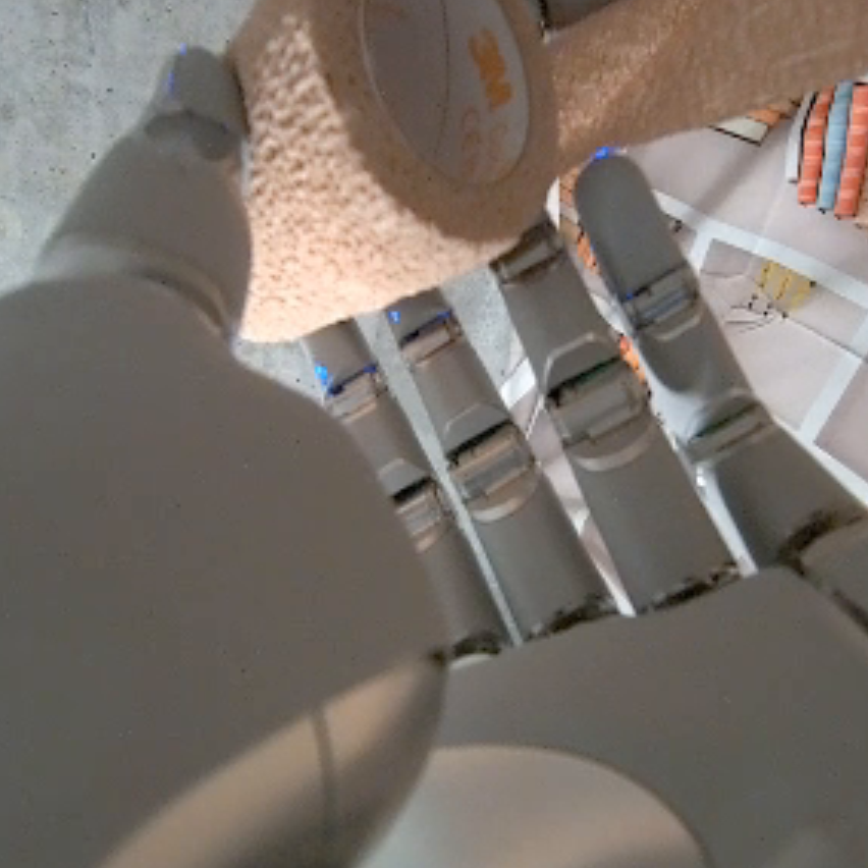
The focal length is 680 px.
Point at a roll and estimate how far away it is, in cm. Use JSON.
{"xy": [389, 62], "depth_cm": 9.9}
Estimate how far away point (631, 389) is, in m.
0.114
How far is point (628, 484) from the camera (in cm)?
10.8
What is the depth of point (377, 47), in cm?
9.7
